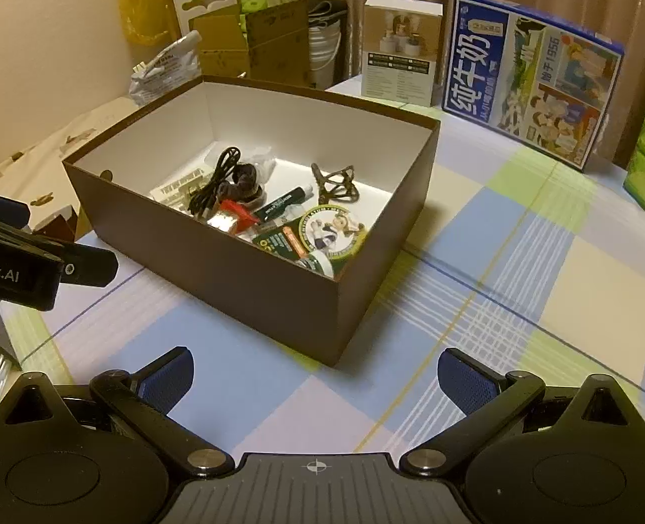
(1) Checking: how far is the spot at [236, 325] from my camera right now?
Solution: Estimated at 33.5 centimeters.
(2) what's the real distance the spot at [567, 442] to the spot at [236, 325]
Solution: About 30.9 centimeters apart.
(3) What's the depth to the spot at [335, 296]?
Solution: Around 23.3 centimeters.
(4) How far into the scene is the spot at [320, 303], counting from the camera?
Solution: Looks like 24.7 centimeters.
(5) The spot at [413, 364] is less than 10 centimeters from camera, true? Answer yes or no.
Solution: No
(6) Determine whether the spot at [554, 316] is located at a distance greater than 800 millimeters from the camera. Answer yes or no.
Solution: No
